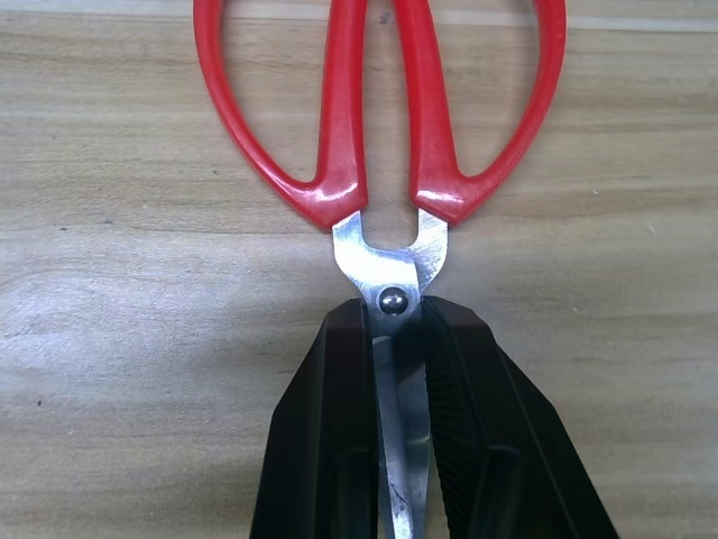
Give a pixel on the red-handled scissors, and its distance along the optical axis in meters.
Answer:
(429, 135), 0.102 meters

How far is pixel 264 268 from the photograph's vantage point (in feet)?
0.34

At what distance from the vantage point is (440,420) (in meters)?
0.08

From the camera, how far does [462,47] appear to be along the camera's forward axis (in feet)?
0.37

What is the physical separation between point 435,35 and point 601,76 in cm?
4.6

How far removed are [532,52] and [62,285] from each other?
5.06 inches

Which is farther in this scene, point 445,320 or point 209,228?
point 209,228

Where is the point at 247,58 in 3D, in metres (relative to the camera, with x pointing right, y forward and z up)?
(-0.027, 0.108, 0.052)

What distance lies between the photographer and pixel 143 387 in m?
0.10

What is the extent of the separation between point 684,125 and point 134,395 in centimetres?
15.3

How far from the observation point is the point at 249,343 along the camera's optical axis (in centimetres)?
10.2

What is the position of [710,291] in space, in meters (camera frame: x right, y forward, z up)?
(0.089, 0.111, -0.005)

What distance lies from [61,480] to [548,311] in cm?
11.8

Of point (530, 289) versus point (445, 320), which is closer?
point (445, 320)

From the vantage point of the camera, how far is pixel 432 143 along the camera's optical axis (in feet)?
0.34

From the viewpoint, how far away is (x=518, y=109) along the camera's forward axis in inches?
4.39

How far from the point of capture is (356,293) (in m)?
0.10
